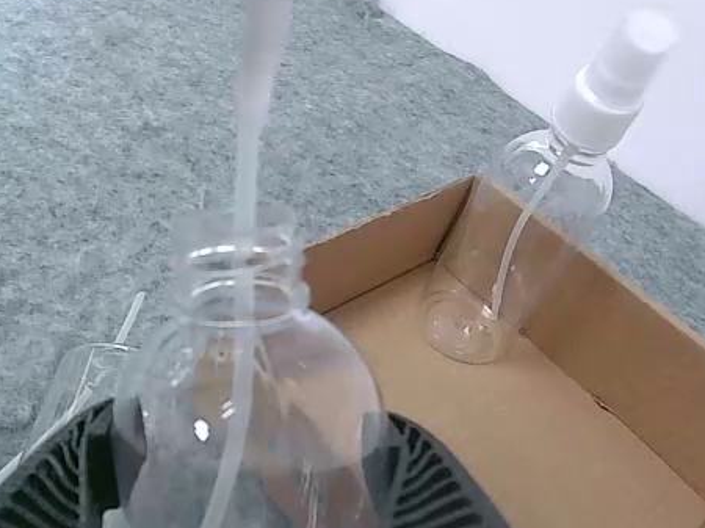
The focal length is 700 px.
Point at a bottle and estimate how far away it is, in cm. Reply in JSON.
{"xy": [536, 202], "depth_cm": 24.9}
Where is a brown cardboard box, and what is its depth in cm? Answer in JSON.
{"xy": [599, 434], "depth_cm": 27.5}
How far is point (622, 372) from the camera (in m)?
0.276
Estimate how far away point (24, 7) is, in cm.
39.3
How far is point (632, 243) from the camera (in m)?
0.377
